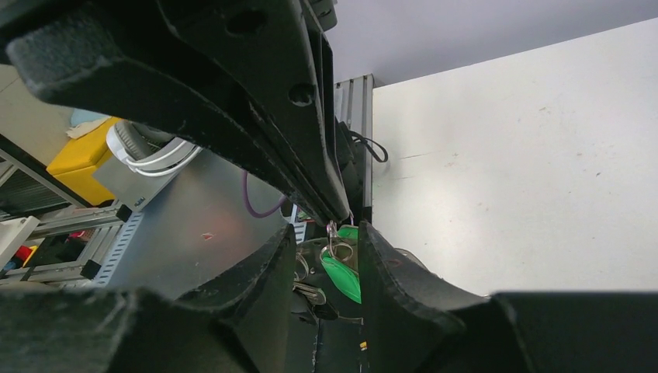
Between the point at (468, 33) and the point at (546, 148), the one that comes first in depth is the point at (546, 148).
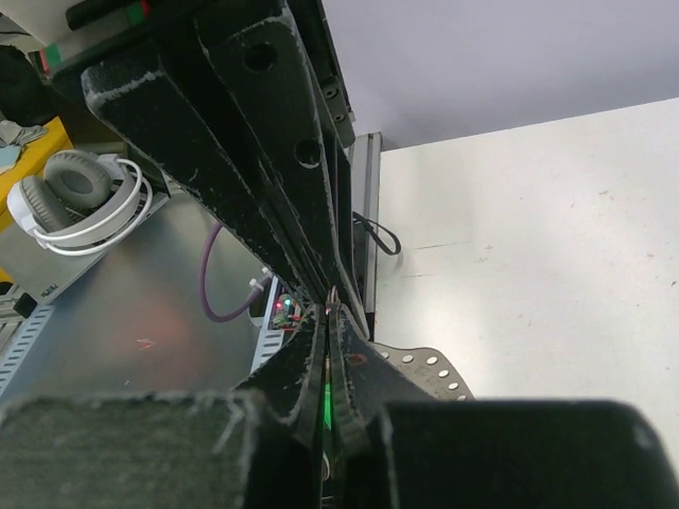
Between the point at (404, 180) and the point at (354, 338), the one that comes first in depth is the point at (354, 338).
